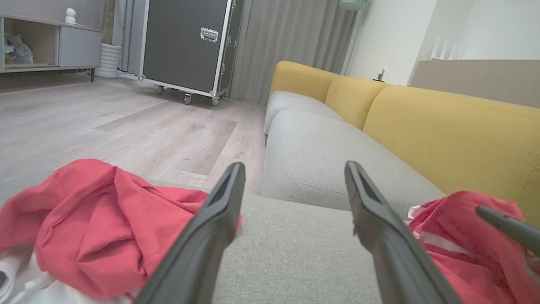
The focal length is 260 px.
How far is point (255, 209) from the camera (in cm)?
39.4
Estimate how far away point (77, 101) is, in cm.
176.1
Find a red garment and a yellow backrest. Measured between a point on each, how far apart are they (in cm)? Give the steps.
Red garment: pixel (103, 221), depth ~ 21.0 cm
Yellow backrest: pixel (514, 152), depth ~ 69.5 cm
Offset across the image ~ 78.1 cm
Depth offset = 69.5 - 21.0 = 48.5 cm
Total distance = sqrt(offset across the image**2 + depth offset**2) = sqrt(78.1**2 + 48.5**2) = 91.9 cm
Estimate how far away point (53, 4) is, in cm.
207.7
